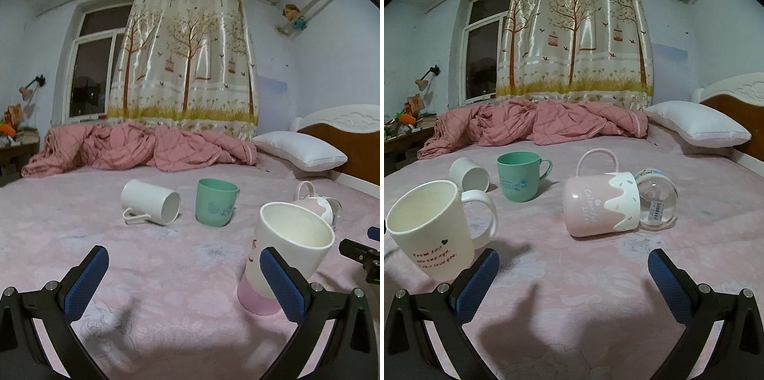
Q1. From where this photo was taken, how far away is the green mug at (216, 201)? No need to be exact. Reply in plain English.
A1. Somewhere near 14 inches.

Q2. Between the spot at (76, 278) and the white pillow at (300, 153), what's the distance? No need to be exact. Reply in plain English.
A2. Best guess: 39 inches.

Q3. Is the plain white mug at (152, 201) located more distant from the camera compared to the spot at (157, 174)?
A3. no

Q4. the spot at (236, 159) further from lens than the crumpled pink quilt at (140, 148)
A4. yes

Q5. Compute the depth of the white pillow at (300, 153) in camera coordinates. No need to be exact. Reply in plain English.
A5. The white pillow at (300, 153) sits about 31 inches away.

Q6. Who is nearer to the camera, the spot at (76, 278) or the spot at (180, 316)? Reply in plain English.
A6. The spot at (76, 278), I think.

